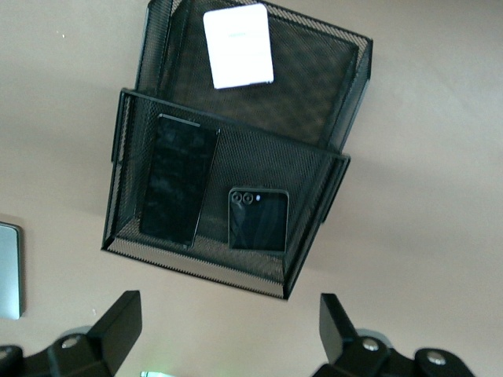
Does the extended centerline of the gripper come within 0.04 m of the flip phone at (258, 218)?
yes
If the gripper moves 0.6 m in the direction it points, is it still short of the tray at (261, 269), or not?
no
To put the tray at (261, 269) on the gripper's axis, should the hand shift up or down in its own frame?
down
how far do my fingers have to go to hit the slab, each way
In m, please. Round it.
0.07 m left, then 0.05 m up, then 0.20 m forward
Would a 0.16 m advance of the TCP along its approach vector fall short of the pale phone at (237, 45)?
yes
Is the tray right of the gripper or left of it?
right
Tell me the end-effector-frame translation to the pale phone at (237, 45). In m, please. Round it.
0.01 m left, then 0.21 m up, then 0.22 m forward
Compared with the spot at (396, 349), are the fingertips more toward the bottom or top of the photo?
top
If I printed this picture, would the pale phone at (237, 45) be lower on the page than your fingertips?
no
